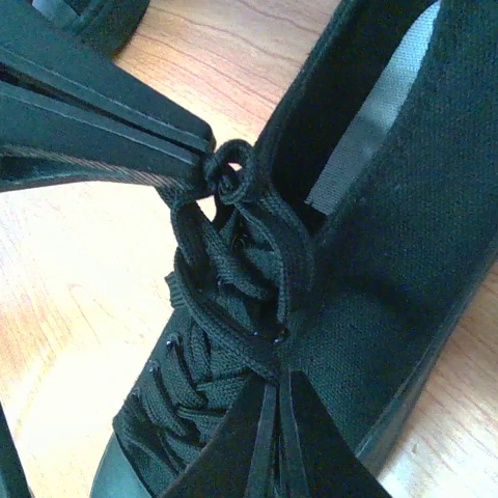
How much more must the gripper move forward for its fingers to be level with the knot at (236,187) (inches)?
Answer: 0.6 in.
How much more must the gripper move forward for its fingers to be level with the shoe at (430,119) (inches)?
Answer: 0.9 in.
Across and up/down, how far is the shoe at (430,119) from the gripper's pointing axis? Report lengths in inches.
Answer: Right by 1.3 in, up by 2.3 in.
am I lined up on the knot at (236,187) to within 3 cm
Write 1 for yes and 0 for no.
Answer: 0
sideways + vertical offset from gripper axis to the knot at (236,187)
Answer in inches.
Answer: Left by 0.4 in, up by 1.8 in.
